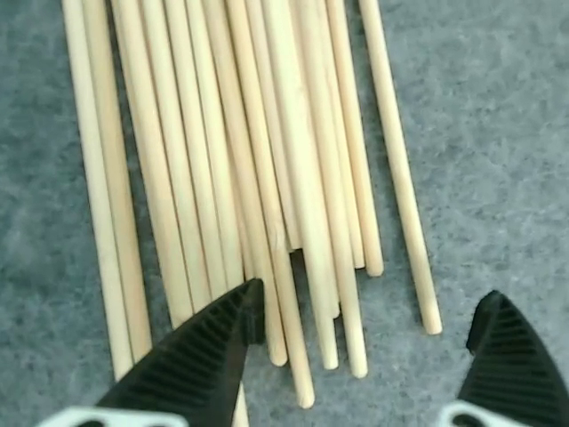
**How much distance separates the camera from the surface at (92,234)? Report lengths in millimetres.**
118 mm

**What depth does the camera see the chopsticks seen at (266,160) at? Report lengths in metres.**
0.117 m

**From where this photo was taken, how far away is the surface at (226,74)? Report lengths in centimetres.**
11.6 cm

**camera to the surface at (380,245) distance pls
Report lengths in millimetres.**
129 mm

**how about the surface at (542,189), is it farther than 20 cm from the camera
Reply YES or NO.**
NO

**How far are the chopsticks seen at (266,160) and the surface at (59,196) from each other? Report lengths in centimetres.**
6.1 cm

